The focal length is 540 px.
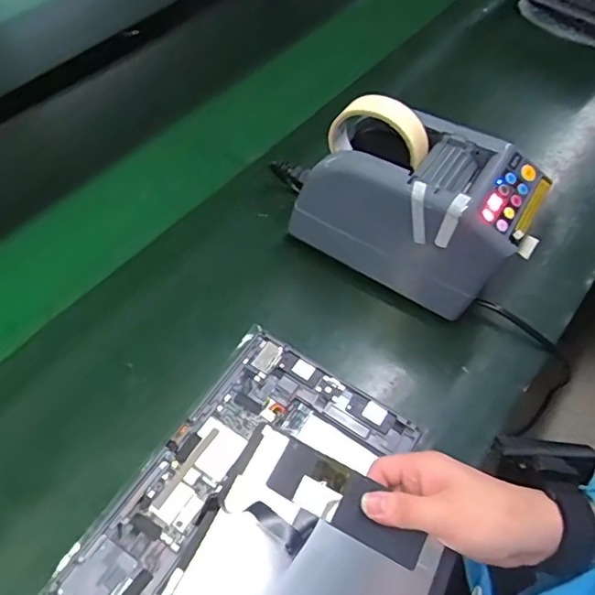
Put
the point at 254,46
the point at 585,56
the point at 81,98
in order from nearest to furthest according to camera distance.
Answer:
the point at 585,56, the point at 81,98, the point at 254,46

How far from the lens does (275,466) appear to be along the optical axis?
390 millimetres

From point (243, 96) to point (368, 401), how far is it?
1145 mm

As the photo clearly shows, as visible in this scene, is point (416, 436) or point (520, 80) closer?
point (416, 436)

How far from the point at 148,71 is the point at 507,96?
2.575ft

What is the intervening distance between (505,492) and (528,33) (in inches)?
29.85

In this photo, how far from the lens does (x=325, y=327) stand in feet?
1.734

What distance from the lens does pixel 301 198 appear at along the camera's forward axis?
533 millimetres

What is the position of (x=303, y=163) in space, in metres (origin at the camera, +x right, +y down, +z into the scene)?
(0.007, -0.160, 0.645)

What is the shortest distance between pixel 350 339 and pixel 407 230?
0.118m

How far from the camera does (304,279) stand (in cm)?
56.4

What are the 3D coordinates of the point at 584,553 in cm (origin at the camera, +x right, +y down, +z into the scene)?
(18.9, 16.9, 35.6)

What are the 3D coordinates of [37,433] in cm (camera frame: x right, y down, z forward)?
(-22.2, 11.6, 45.9)

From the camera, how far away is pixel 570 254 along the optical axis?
1.928ft

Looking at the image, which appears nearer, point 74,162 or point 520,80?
point 520,80

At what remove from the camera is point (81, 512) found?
1.433ft

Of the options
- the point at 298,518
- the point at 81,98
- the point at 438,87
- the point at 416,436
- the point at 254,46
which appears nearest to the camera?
the point at 298,518

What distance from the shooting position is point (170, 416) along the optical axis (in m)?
0.475

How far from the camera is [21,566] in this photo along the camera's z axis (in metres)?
0.411

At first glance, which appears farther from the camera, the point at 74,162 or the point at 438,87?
the point at 74,162

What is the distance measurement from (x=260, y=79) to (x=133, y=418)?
3.911ft

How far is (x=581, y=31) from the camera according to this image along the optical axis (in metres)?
0.810

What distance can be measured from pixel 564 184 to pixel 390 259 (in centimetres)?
28.9
